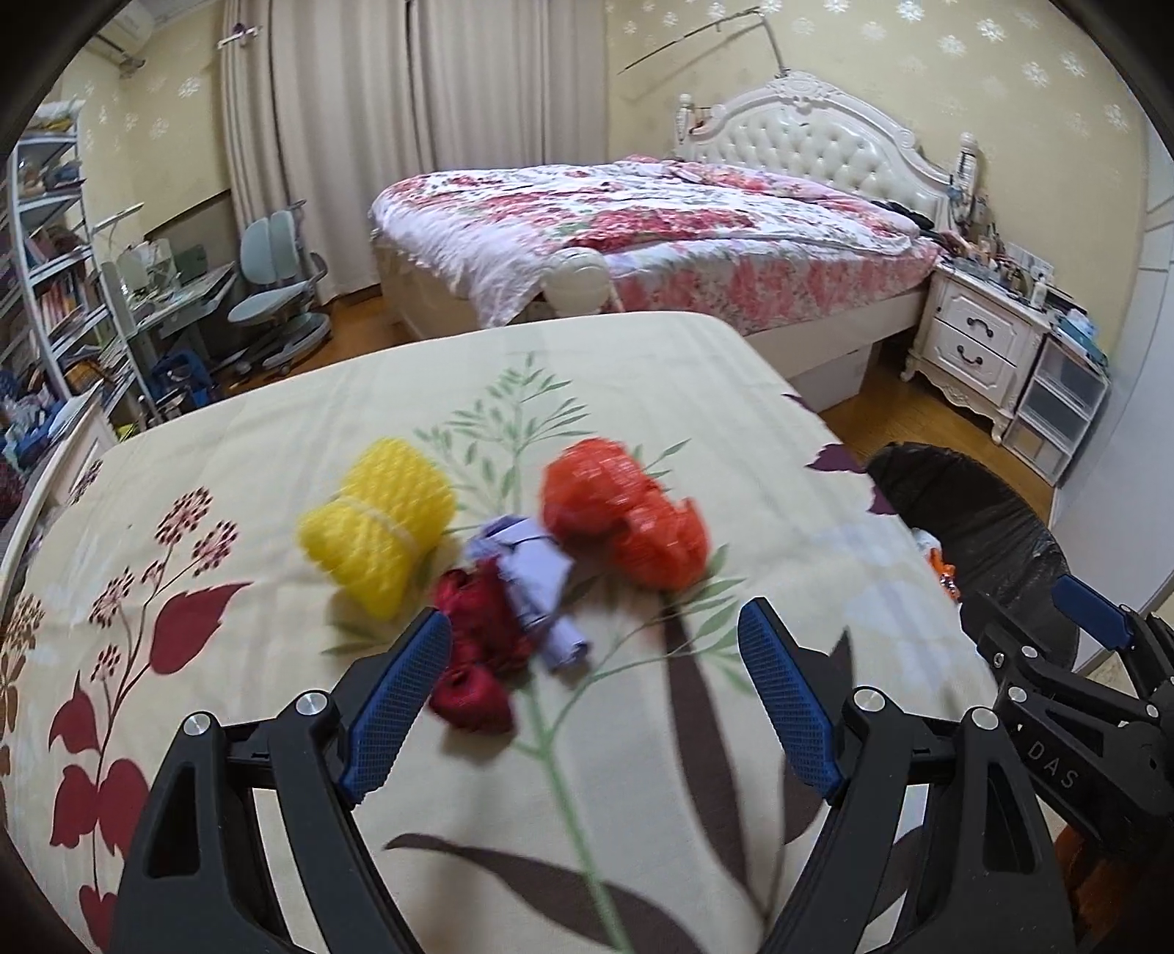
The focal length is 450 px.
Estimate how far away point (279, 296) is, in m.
1.660
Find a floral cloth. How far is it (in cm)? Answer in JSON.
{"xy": [560, 210], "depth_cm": 75.2}
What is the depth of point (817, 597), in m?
0.178
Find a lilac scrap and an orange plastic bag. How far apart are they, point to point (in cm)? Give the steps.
Lilac scrap: pixel (532, 564), depth ≈ 16.8 cm
Orange plastic bag: pixel (596, 494), depth ≈ 16.6 cm
Difference across the image ≈ 3.6 cm
Depth difference = 16.8 - 16.6 = 0.2 cm
Straight-line distance = √(difference across the image² + depth difference²) = √(3.6² + 0.2²) = 3.6 cm
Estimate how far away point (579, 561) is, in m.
0.194
